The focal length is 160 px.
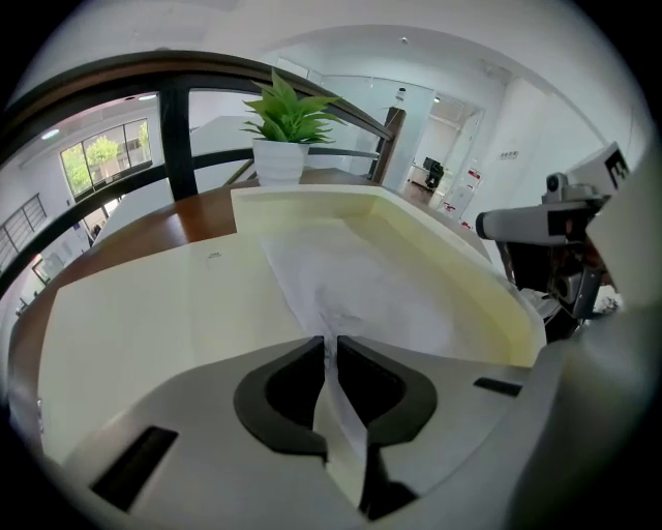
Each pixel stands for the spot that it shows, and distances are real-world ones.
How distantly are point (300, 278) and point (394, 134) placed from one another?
168.5cm

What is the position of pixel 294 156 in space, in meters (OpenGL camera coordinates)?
(-0.060, 0.183, -0.236)

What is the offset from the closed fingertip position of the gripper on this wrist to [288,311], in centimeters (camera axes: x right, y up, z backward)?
(-4.2, 1.4, -1.3)

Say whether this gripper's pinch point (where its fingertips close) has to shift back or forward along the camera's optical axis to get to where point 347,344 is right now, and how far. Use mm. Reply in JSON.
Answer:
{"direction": "back", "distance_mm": 20}

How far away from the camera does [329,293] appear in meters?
0.139

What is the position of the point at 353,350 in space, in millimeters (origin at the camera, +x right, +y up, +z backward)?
(14, -50, -83)

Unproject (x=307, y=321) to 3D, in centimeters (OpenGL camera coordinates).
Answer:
(-1.8, -5.0, -12.7)

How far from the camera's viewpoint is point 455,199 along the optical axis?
6.496 feet

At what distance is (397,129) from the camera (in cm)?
110.8

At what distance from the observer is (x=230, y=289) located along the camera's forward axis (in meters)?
0.124

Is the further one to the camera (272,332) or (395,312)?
(395,312)

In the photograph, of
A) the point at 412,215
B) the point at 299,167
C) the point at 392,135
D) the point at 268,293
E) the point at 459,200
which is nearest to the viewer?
the point at 268,293

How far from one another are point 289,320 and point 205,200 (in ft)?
0.901

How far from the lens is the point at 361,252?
189mm

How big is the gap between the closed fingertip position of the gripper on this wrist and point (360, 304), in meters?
0.039

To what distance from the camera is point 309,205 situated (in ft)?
0.636

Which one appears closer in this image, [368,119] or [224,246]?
[224,246]

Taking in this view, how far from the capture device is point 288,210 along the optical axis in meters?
0.188

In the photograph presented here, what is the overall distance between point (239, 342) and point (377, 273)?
0.142 metres

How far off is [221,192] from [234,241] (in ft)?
0.595

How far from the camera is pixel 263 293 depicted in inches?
5.09

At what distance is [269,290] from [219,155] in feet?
1.251

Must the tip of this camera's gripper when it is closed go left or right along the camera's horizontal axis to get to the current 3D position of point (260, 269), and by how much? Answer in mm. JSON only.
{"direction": "left", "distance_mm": 76}

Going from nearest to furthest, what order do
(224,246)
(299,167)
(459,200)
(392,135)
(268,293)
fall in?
(268,293), (224,246), (299,167), (392,135), (459,200)

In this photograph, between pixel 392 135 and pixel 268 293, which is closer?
pixel 268 293

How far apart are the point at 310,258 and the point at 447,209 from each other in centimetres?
249.1

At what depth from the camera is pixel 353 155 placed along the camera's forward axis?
0.837 metres
